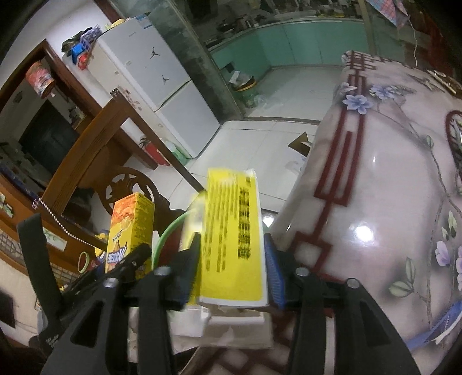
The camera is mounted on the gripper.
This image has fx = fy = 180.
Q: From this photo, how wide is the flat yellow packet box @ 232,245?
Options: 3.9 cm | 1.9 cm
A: 3.9 cm
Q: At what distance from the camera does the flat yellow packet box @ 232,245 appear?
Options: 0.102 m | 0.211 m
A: 0.102 m
